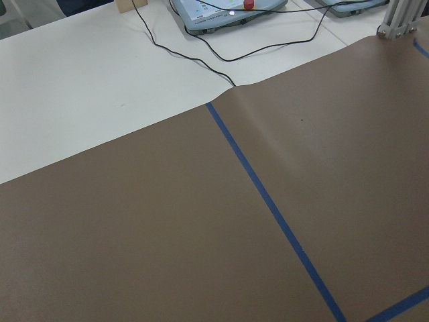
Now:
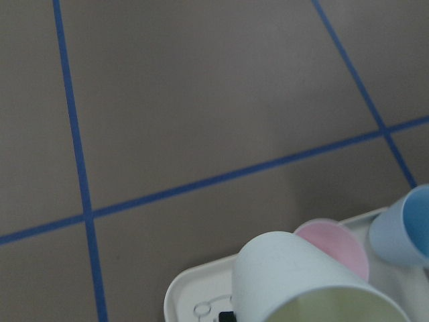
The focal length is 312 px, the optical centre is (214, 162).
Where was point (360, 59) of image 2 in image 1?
[307, 228]
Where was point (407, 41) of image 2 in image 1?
[360, 192]
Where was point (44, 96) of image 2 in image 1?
out of view
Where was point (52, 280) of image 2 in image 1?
out of view
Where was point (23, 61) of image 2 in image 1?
out of view
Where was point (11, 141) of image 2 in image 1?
out of view
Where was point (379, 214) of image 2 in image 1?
out of view
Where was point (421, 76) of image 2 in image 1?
[385, 238]
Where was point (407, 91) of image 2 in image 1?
[370, 264]
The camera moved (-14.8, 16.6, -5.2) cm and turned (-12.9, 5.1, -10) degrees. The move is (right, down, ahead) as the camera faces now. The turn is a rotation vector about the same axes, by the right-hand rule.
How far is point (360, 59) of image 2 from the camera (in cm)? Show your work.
Match in image 1: (307, 228)
Lens distortion: small
With the camera's turn undone = (307, 228) rotated by (12.9, -5.1, 10) degrees = (269, 168)
Parallax in y = 168 - 59 = 109 px
Pixels from centre = 168 - 162 = 6 px
Depth = (focal length · move down - pixels from centre · move ahead) / parallax = (312 · 16.6 - 6 · (-5.2)) / 109 = (5179.2 - (-31.2)) / 109 = 5210.4 / 109 = 47.8 cm
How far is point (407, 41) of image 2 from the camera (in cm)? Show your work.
Match in image 1: (360, 192)
Lens distortion: small
With the camera's turn undone = (360, 192) rotated by (12.9, -5.1, 10) degrees = (326, 144)
Parallax in y = 144 - 41 = 103 px
Pixels from centre = 144 - 162 = -18 px
Depth = (focal length · move down - pixels from centre · move ahead) / parallax = (312 · 16.6 - (-18) · (-5.2)) / 103 = (5179.2 - 93.6) / 103 = 5085.6 / 103 = 49.4 cm
